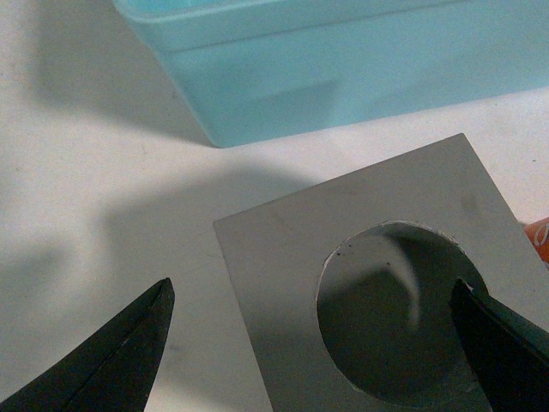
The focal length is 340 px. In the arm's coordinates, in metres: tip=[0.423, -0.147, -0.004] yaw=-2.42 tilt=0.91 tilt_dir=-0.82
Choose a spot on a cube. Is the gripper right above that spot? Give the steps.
Cube: pixel (274, 258)
Going straight down, the gripper lands at: (304, 282)
Offset right in the picture: about -0.009 m
Offset up in the picture: about 0.007 m
Picture right, in the arm's axes = (cos(yaw), sin(yaw)) = (cos(-2.42), sin(-2.42)) = (-0.751, -0.661)
Picture up, in the arm's axes = (-sin(yaw), cos(yaw)) = (0.661, -0.751)
Move = offset right * picture right + offset up * picture up = -0.009 * (-0.751, -0.661) + 0.007 * (0.661, -0.751) = (0.011, 0.001) m
Target = tip + move = (0.423, -0.147) + (0.011, 0.001) = (0.434, -0.146) m
Length of the move = sqrt(0.011^2 + 0.001^2) = 0.011 m
Lined up (within 0.02 m)? 0.011 < 0.02, so yes
